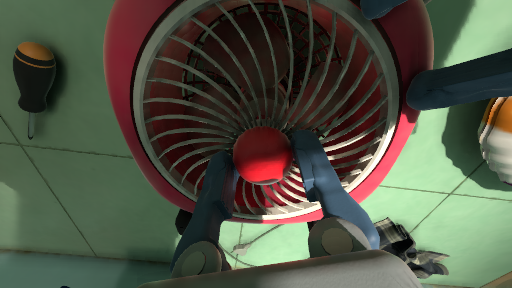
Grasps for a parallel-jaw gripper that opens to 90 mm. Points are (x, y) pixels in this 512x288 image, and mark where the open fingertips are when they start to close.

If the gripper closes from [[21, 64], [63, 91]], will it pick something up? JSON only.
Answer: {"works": true}

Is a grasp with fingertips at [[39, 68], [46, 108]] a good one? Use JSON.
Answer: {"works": false, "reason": "too_narrow"}

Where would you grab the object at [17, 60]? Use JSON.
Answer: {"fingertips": [[8, 55], [79, 85]]}

